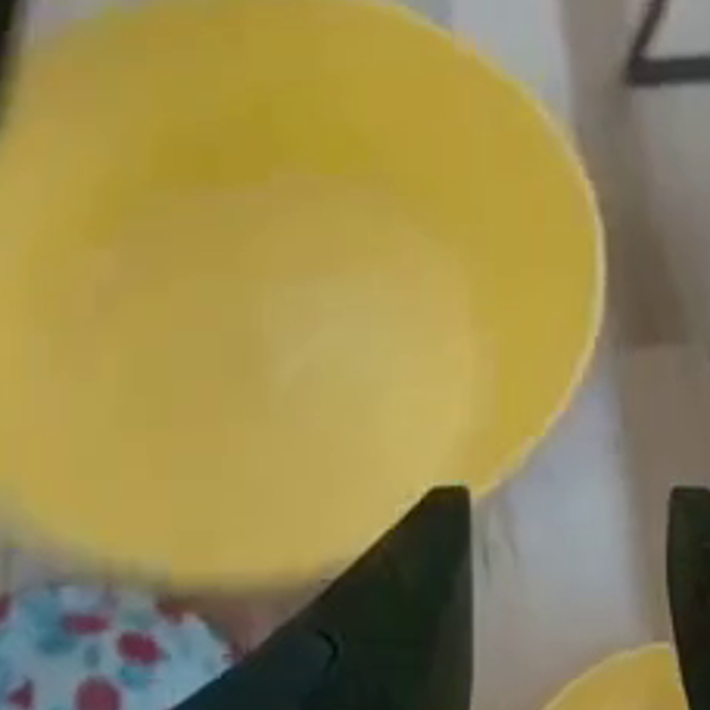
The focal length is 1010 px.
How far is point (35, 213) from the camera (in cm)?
18.6
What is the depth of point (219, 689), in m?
0.064
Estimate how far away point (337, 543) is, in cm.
15.8
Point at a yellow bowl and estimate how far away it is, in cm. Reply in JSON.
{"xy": [238, 297], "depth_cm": 19.8}
